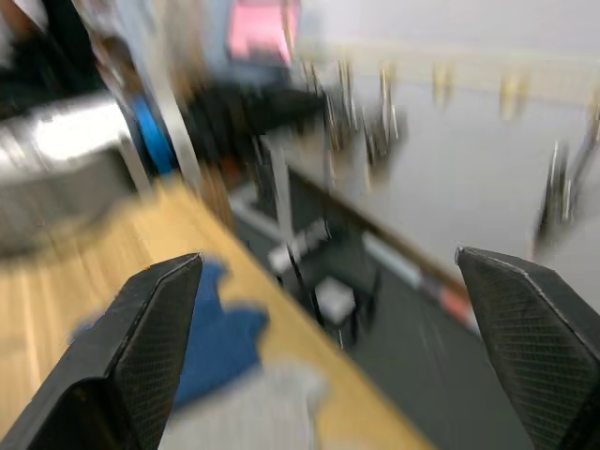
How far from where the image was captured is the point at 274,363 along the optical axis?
338 millimetres

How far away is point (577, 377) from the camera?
0.061 metres

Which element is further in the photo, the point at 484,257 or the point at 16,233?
the point at 16,233

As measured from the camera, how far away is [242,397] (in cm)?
31.3

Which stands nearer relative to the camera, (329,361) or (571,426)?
(571,426)

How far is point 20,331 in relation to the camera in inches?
14.68

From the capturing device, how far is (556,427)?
2.60 inches

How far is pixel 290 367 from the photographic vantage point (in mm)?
334

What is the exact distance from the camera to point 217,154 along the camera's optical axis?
0.691ft

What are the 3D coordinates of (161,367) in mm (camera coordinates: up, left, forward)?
(-29, 28, 74)

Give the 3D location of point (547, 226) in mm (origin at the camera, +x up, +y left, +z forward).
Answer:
(-6, -621, 915)

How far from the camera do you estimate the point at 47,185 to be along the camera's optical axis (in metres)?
0.181

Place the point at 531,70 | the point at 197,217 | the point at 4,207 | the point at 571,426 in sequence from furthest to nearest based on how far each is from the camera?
the point at 531,70
the point at 197,217
the point at 4,207
the point at 571,426

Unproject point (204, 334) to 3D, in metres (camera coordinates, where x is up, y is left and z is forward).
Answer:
(-0.105, 0.092, 0.349)

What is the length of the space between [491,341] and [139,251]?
1.454ft

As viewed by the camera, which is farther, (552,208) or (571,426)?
(552,208)

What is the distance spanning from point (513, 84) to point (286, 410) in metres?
0.886

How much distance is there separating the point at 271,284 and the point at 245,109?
0.786 ft

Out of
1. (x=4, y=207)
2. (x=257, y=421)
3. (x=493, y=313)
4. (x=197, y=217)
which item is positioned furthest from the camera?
(x=197, y=217)

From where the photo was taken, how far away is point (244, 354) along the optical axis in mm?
330

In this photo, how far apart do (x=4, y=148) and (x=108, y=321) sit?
162 mm

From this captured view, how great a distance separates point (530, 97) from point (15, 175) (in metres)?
0.968

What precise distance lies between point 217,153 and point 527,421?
0.604 feet
